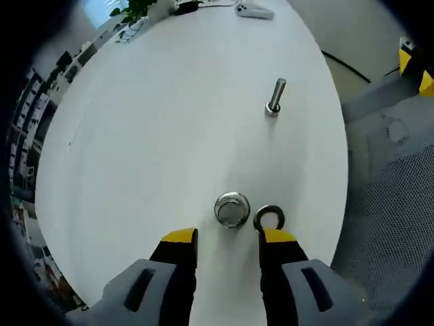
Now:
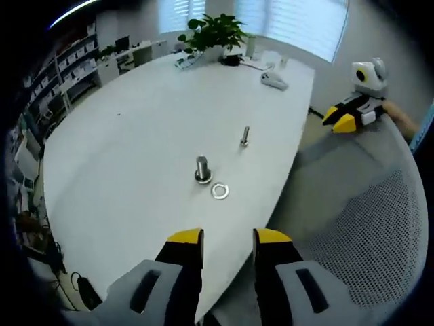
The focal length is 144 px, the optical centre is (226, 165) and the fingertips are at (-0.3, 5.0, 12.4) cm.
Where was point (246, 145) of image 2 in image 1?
[277, 112]
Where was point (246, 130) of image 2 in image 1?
[280, 86]
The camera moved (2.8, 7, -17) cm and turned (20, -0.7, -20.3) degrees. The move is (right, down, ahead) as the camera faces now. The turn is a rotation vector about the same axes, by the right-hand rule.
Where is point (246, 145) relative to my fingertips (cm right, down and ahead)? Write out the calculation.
Same point in image 1: (277, 112)
Lens distortion: small
Corrected for the turn = (277, 112) rotated by (-20, 0.7, 20.3) degrees = (283, 183)
Shift in y = 183 − 145 = 38 px
Pixels from centre = 183 − 165 = 18 px
Depth = (focal length × move down − pixels from centre × move ahead) / shift = (144 × 7 − 18 × (-17)) / 38 = (1008 − (-306)) / 38 = 1314 / 38 = 34.6 cm
Right of the camera ≈ 4.9 cm
Down from the camera ≈ -5.0 cm
Offset = (right, down, depth) − fingertips = (4.9, -5.0, 34.6) − (-0.3, 5.0, 12.4) = (5.2, -10.0, 22.2) cm
If I closed now, would that point be between the fingertips? no
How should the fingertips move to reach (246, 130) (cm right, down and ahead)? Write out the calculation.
Same point in image 1: (280, 86)
Lens distortion: too large to triangulate
Depth by eye ≈ 31.7 cm
Right of the camera = (x − centre x) × depth / focal length = (246 − 226) × 31.7 / 144 = 4.4 cm
Down from the camera = (y − centre y) × depth / focal length = (130 − 165) × 31.7 / 144 = -7.7 cm
Offset = (right, down, depth) − fingertips = (4.4, -7.7, 31.7) − (-0.3, 5.0, 12.4) = (4.7, -12.7, 19.3) cm
If I closed now, would that point be between the fingertips? no
